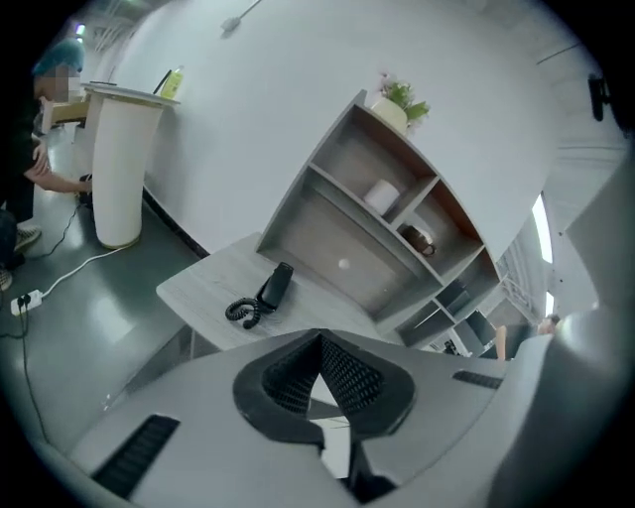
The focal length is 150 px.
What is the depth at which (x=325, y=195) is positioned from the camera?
518 millimetres

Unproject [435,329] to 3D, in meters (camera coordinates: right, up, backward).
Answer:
(0.571, -0.365, -0.572)

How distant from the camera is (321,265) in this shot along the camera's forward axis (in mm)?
640

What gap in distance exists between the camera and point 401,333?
2.371 ft

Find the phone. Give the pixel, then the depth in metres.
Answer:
(276, 286), 0.358 metres

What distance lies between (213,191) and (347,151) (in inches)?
25.45

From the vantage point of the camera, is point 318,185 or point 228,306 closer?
point 228,306

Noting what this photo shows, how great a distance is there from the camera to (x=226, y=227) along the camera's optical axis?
0.685m

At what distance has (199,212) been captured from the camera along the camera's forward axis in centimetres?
68.8

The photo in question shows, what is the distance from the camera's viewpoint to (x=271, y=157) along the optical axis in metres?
0.528

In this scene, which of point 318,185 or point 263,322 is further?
point 318,185

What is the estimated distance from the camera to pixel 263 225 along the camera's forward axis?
64.2cm

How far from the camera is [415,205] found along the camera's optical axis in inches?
14.57

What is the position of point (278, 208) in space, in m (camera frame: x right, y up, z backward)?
(-0.117, 0.138, -0.430)

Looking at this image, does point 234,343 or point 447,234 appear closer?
point 234,343

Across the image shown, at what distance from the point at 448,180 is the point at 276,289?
706mm

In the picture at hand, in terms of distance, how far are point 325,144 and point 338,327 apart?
1.870 feet

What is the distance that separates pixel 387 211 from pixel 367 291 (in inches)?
14.27
